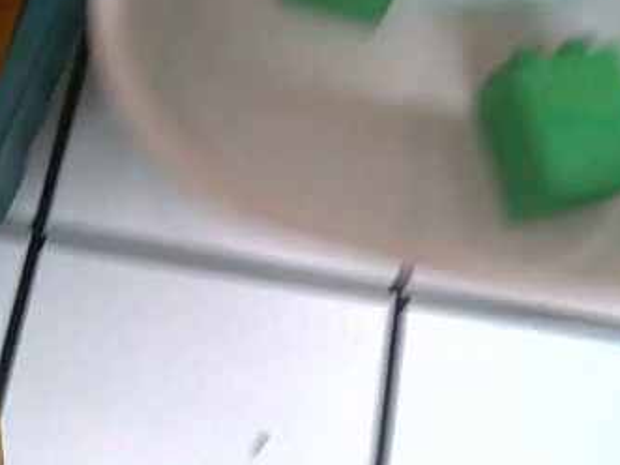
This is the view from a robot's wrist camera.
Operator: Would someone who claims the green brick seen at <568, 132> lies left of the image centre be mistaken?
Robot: yes
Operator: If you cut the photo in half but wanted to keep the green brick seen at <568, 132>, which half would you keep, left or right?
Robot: right
